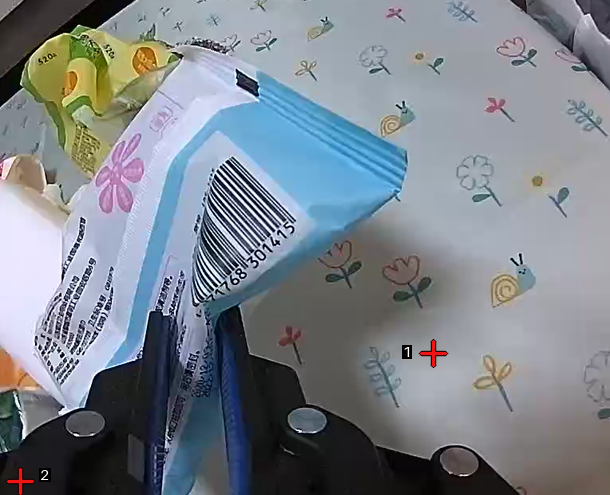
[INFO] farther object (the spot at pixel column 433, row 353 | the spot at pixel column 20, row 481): The spot at pixel column 433, row 353
